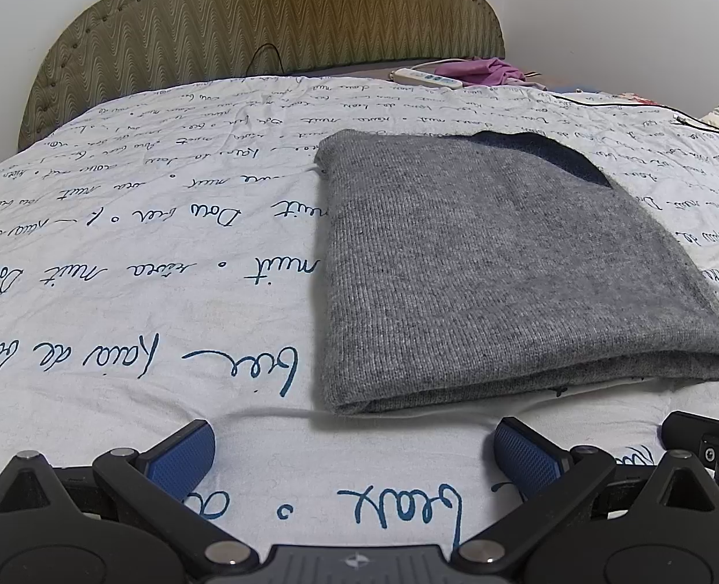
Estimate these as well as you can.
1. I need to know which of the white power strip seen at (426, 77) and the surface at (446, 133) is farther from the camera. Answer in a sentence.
I think the white power strip seen at (426, 77).
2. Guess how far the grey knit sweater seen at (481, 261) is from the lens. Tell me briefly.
Roughly 7.1 inches.
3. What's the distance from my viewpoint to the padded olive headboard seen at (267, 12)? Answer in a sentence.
The depth is 37.4 inches.
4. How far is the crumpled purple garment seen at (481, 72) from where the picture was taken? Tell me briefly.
Somewhere near 37.3 inches.
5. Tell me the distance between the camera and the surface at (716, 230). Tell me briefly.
Depth: 11.0 inches.
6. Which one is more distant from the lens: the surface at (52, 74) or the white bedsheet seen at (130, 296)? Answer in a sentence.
That's the surface at (52, 74).
